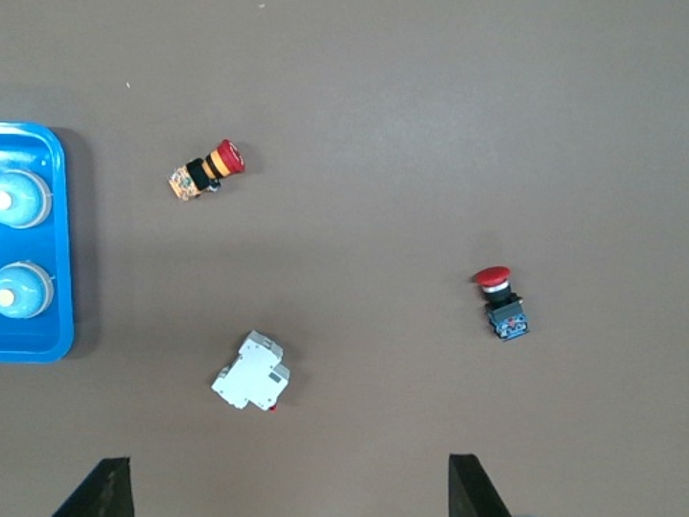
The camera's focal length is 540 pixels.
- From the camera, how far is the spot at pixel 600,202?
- 0.611 meters
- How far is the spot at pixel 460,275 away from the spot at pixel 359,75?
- 0.247 meters
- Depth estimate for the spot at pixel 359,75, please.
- 0.583 meters
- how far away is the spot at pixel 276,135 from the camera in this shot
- 0.590 meters
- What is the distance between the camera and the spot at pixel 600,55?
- 0.587 meters
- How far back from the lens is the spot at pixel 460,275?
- 0.620 meters
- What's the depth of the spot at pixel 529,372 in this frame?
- 0.640 meters
